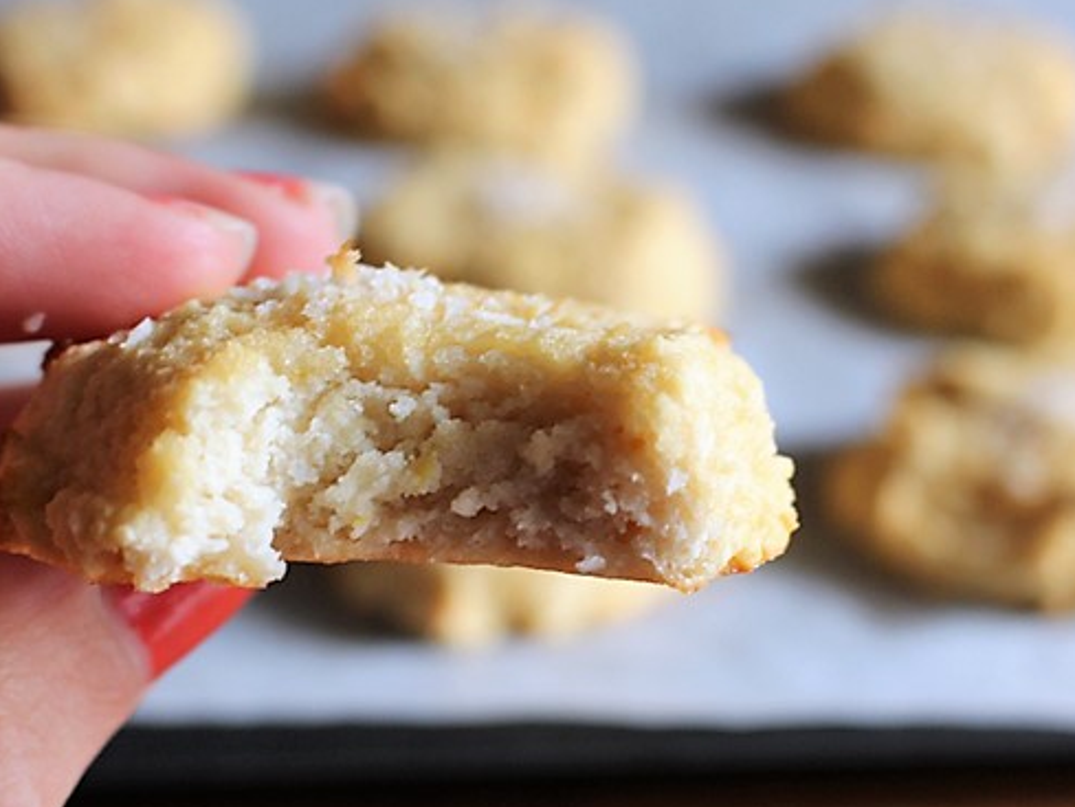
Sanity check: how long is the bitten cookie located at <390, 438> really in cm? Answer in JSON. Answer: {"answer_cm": 6.3}
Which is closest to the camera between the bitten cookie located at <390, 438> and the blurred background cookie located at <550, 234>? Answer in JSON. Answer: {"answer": "bitten cookie"}
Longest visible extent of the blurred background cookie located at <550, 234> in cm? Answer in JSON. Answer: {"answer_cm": 5.0}
